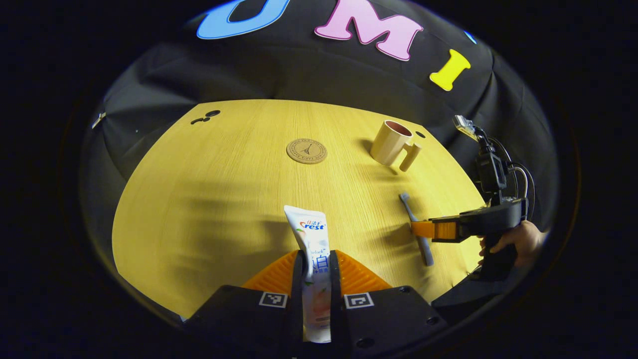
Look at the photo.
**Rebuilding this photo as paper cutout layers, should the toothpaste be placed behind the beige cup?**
no

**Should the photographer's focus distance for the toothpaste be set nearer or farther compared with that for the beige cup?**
nearer

